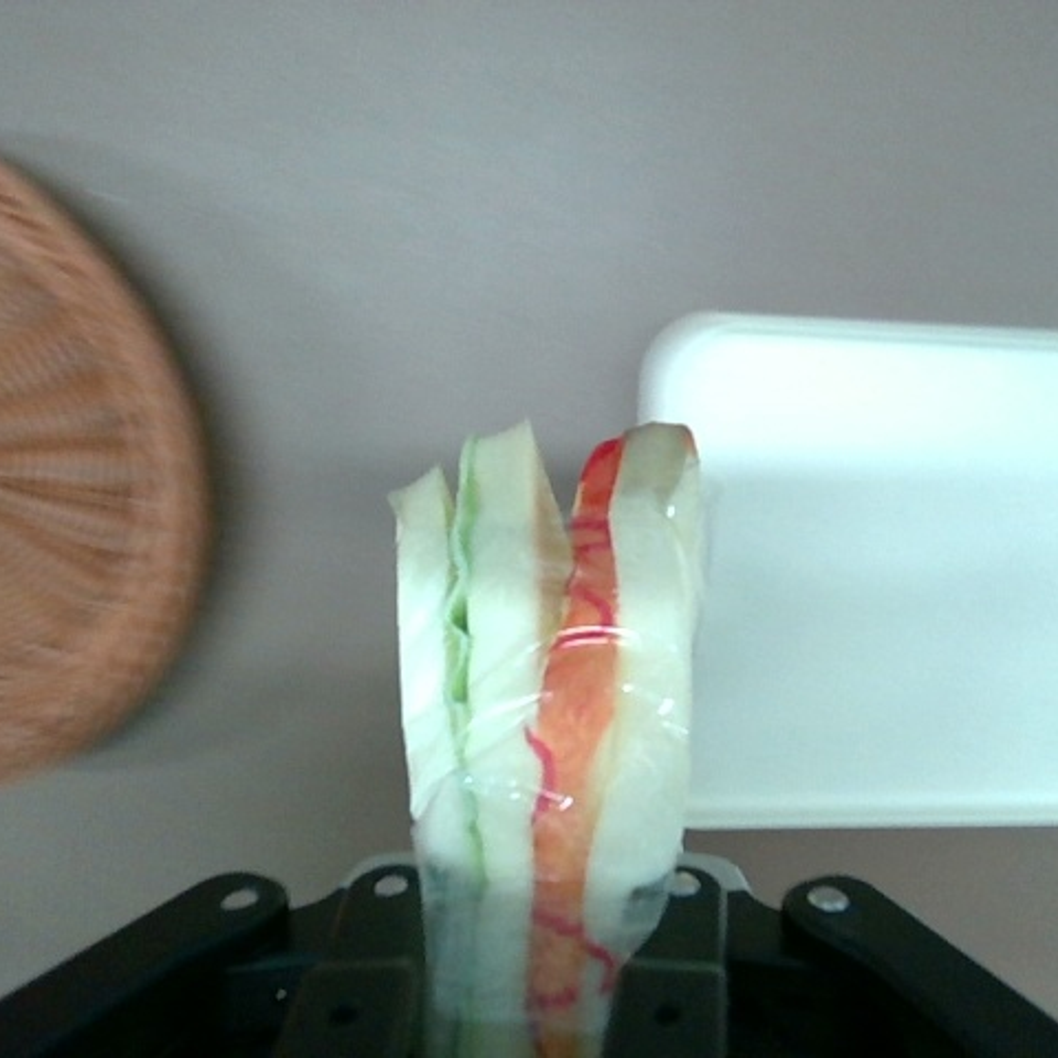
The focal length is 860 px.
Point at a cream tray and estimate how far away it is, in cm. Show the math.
Position in the image: (997, 574)
Edge pixels: (981, 329), (981, 825)
Size in the image = 825 − 329 = 496 px
Actual size ≈ 27.4 cm
Depth = focal length × actual size ÷ size in the image = 860 × 27.4 ÷ 496 = 47.5 cm
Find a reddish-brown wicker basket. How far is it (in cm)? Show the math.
Position in the image: (38, 461)
Edge pixels: (65, 210), (65, 757)
Size in the image = 757 − 210 = 547 px
Actual size ≈ 22.5 cm
Depth = focal length × actual size ÷ size in the image = 860 × 22.5 ÷ 547 = 35.4 cm
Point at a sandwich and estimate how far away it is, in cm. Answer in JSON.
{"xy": [549, 706], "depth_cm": 11.3}
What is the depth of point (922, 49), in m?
0.382
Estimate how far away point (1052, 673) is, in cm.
46.3
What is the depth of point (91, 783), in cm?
43.0
